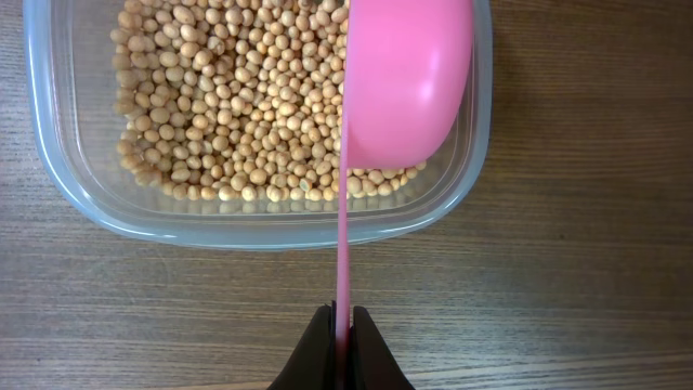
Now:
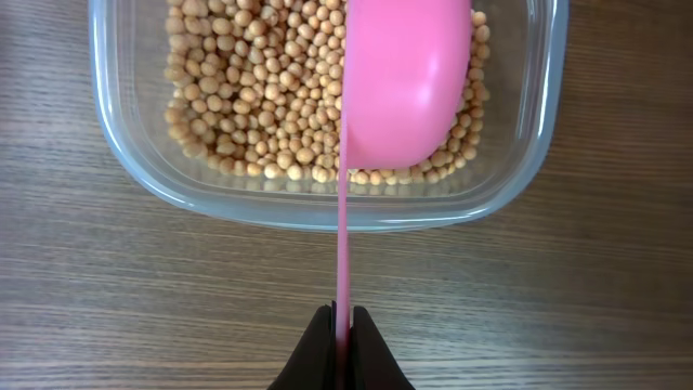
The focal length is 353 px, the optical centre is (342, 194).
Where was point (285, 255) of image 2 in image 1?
[255, 274]
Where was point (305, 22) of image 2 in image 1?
[254, 48]
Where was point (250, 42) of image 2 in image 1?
[199, 72]
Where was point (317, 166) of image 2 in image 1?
[271, 185]
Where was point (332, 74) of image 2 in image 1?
[283, 95]
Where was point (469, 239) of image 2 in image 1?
[440, 248]
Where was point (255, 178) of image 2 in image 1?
[210, 201]
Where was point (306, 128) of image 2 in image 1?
[261, 149]
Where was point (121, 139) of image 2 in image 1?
[64, 174]
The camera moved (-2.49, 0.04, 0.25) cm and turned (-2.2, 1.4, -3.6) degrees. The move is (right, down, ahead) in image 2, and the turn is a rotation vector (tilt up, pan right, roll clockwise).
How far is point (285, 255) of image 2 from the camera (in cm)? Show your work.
Same point in image 1: (255, 274)
Lens distortion: small
Corrected for the turn = (255, 274) rotated by (2.2, -1.4, 3.6) degrees = (242, 254)
Disparity in x = 242 − 285 = -43 px
Pixels from centre = 242 − 342 = -100 px
Depth = (focal length × move right − pixels from centre × move ahead) ÷ disparity = (353 × (-2.49) − (-100) × 0.25) ÷ (-43) = (-878.97 − (-25)) ÷ (-43) = -853.97 ÷ (-43) = 19.9 cm
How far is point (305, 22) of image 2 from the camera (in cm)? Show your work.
Same point in image 1: (254, 48)
Lens distortion: small
Corrected for the turn = (254, 48) rotated by (2.2, -1.4, 3.6) degrees = (253, 25)
Disparity in x = 253 − 305 = -52 px
Pixels from centre = 253 − 342 = -89 px
Depth = (focal length × move right − pixels from centre × move ahead) ÷ disparity = (353 × (-2.49) − (-89) × 0.25) ÷ (-52) = (-878.97 − (-22.25)) ÷ (-52) = -856.72 ÷ (-52) = 16.5 cm
